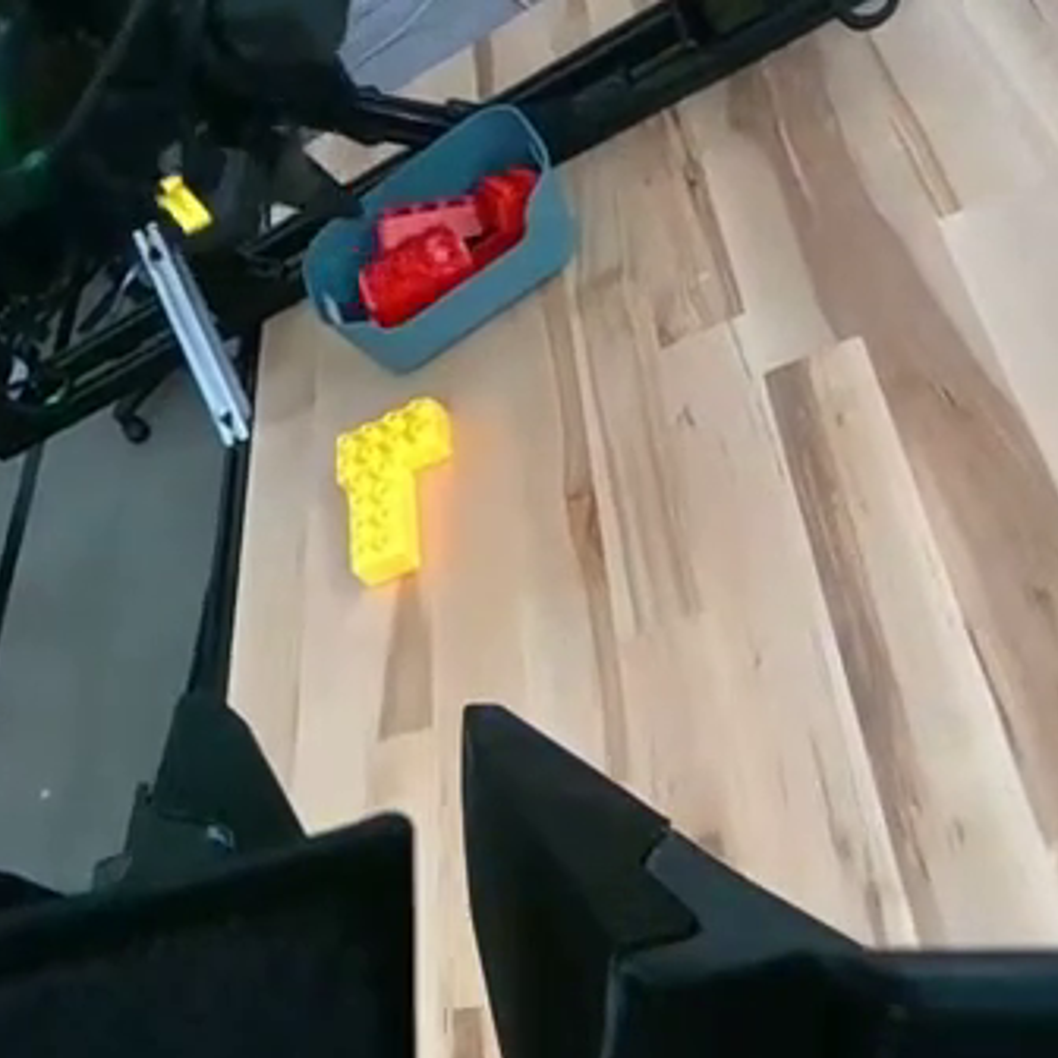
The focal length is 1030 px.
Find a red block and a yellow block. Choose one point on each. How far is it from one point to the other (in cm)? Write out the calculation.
Red block: at (410, 278), depth ≈ 58.1 cm
Yellow block: at (398, 445), depth ≈ 56.6 cm
Difference across the image ≈ 9.7 cm
Depth difference = 58.1 − 56.6 = 1.5 cm
Distance = √(difference across the image² + depth difference²) = √(9.7² + 1.5²) = 9.8 cm
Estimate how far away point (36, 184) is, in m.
0.469
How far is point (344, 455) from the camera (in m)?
0.588
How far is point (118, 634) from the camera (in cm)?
209.9
